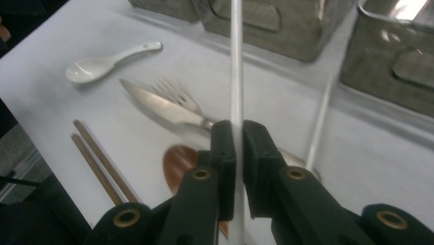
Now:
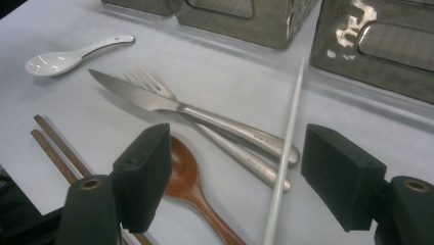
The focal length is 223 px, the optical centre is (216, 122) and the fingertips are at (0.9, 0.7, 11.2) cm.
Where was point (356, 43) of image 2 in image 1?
[390, 65]
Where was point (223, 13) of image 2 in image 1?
[249, 24]
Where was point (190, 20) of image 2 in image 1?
[216, 28]
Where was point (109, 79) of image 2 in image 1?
[138, 89]
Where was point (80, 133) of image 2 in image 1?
[112, 140]
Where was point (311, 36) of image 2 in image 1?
[342, 49]
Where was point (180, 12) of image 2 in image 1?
[206, 19]
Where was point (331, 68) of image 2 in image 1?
[361, 87]
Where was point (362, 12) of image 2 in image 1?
[397, 36]
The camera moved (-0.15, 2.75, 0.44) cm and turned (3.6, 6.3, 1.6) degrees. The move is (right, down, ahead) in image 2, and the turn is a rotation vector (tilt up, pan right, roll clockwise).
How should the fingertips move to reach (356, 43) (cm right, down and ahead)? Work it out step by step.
Same point in image 1: (390, 65)
Lens distortion: small
With the camera's turn undone = (390, 65) rotated by (-3.6, -6.3, -1.6) degrees = (350, 79)
Disparity in y = 79 - 43 = 36 px
Pixels from centre = 79 - 122 = -43 px
Depth = (focal length * move down - pixels from centre * move ahead) / disparity = (223 * 2.75 - (-43) * 0.44) / 36 = (613.25 - (-18.92)) / 36 = 632.17 / 36 = 17.6 cm
Right of the camera: about 11.2 cm
Down from the camera: about -6.3 cm
Offset = (right, down, depth) - fingertips = (11.2, -6.3, 17.6) - (0.9, 0.7, 11.2) = (10.3, -7.0, 6.4) cm
Between the fingers? no
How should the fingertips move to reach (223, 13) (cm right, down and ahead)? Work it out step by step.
Same point in image 1: (249, 24)
Lens distortion: small
With the camera's turn undone = (249, 24) rotated by (-3.6, -6.3, -1.6) degrees = (221, 41)
Disparity in y = 41 - 13 = 28 px
Pixels from centre = 41 - 122 = -81 px
Depth = (focal length * move down - pixels from centre * move ahead) / disparity = (223 * 2.75 - (-81) * 0.44) / 28 = (613.25 - (-35.64)) / 28 = 648.89 / 28 = 23.2 cm
Right of the camera = (x - centre x) * depth / focal length = (223 - 216) * 23.2 / 223 = 0.7 cm
Down from the camera = (y - centre y) * depth / focal length = (13 - 122) * 23.2 / 223 = -11.3 cm
Offset = (right, down, depth) - fingertips = (0.7, -11.3, 23.2) - (0.9, 0.7, 11.2) = (-0.2, -12.0, 12.0) cm
Between the fingers? no
